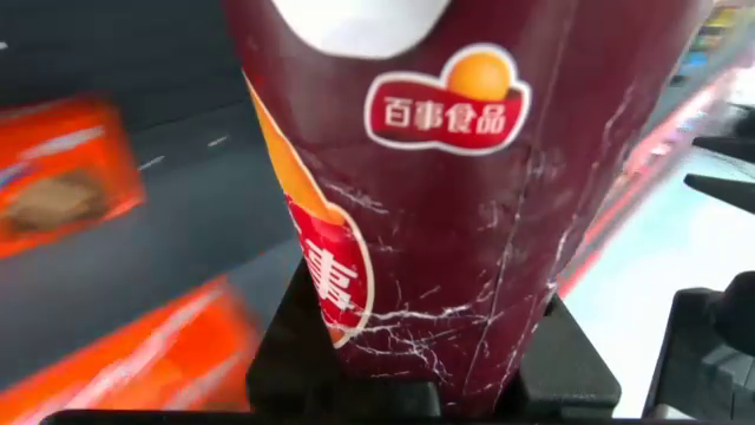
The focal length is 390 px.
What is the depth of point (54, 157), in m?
0.29
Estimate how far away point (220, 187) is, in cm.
40.8
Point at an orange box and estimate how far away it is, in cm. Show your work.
Position in the image: (69, 175)
Edge pixels: (35, 106), (74, 230)
Apparent size = √((74 − 35)² + (230 − 106)²) = 130 px
True size ≈ 10.3 cm
Depth = focal length × true size ÷ apparent size = 390 × 10.3 ÷ 130 = 30.9 cm
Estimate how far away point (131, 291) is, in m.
0.30
